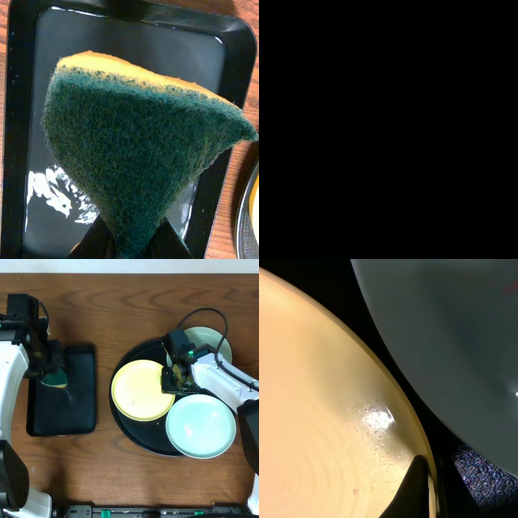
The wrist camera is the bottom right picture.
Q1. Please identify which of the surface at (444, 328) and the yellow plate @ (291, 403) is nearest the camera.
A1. The surface at (444, 328), it seems.

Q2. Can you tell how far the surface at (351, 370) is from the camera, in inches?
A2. It's 3.7 in away.

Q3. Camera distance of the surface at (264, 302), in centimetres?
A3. The surface at (264, 302) sits about 9.5 cm away.

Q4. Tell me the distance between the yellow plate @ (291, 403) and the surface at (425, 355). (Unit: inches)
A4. Close to 2.5 in.

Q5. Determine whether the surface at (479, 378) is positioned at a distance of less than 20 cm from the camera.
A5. yes

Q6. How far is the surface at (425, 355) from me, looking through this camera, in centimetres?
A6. Depth: 7.4 cm.

